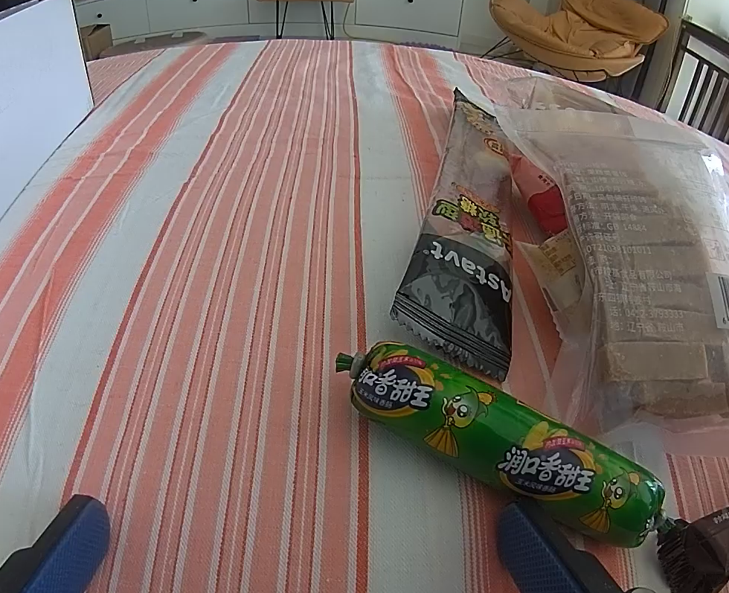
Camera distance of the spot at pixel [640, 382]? 4.4 in.
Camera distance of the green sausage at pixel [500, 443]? 4.2 in.
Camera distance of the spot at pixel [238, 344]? 5.5 in.
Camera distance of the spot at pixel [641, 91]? 77.3 in.
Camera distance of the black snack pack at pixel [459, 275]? 5.9 in.
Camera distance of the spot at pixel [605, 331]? 4.8 in.
